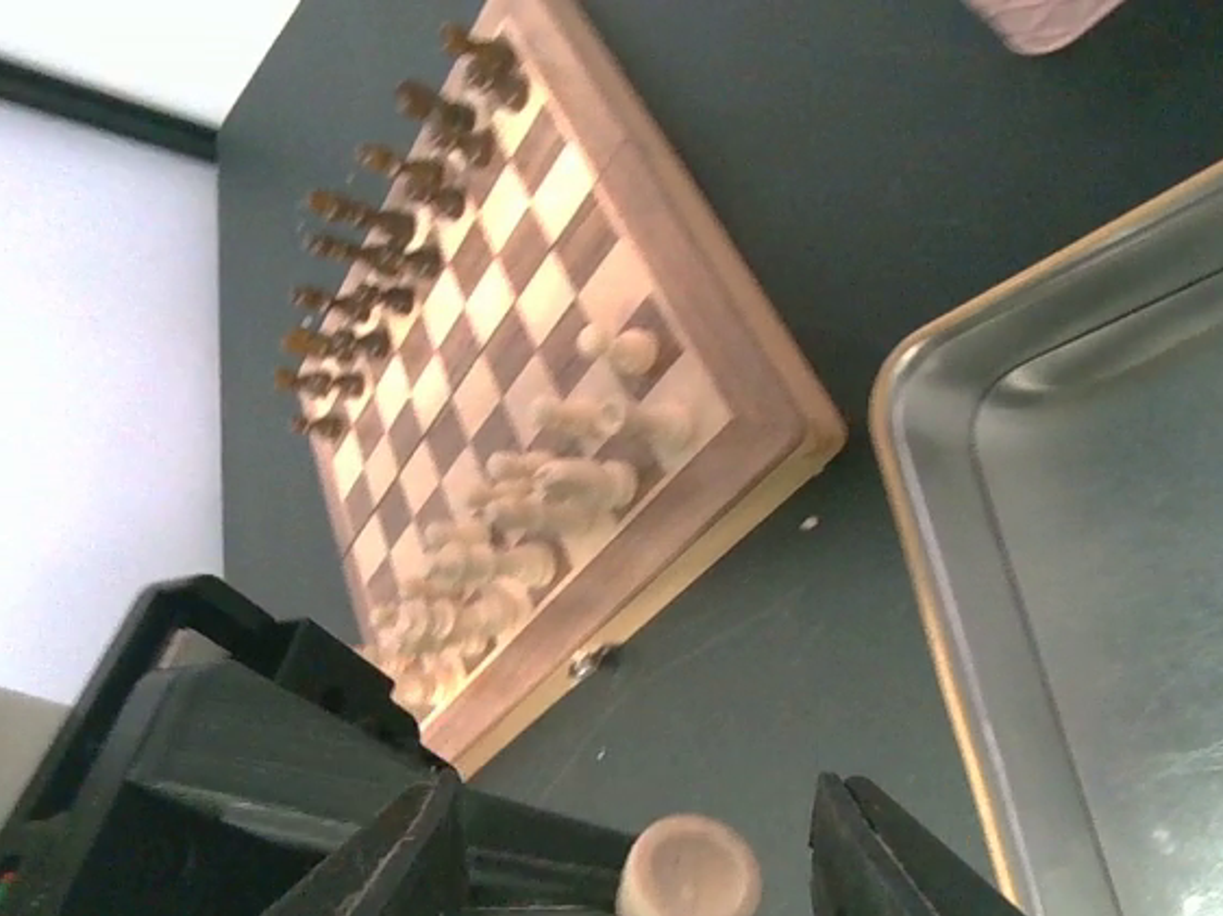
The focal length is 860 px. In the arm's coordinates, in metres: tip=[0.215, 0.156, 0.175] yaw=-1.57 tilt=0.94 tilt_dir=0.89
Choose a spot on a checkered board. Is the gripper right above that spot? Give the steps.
Checkered board: at (586, 227)
Going straight down, the gripper lands at: (1128, 694)
Error right in the picture ≈ -0.177 m
Error up in the picture ≈ 0.168 m
Picture right, in the arm's axes = (cos(yaw), sin(yaw)) = (cos(-1.57), sin(-1.57)) = (0.001, -1.000)
Picture up, in the arm's axes = (-sin(yaw), cos(yaw)) = (1.000, 0.001)
Move = error right × picture right + error up × picture up = -0.177 × (0.001, -1.000) + 0.168 × (1.000, 0.001) = (0.168, 0.177) m
New position = tip + move = (0.215, 0.156) + (0.168, 0.177) = (0.383, 0.333) m
Distance to move = √(0.168² + 0.177²) = 0.244 m
Lined up (within 0.02 m)? 0.244 ≥ 0.02, so no
